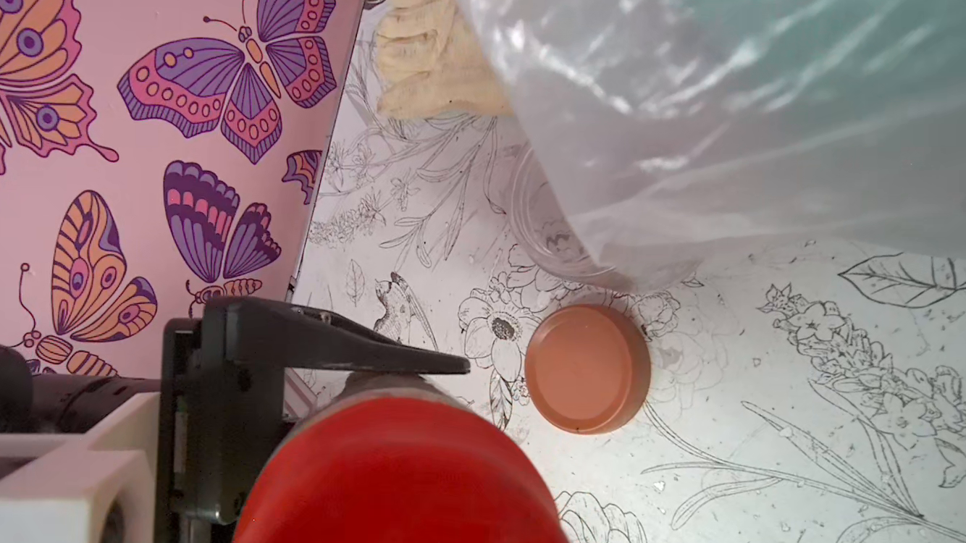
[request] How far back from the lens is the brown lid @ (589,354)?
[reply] 32.2 centimeters
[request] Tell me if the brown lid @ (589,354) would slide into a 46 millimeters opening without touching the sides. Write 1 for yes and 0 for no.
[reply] 0
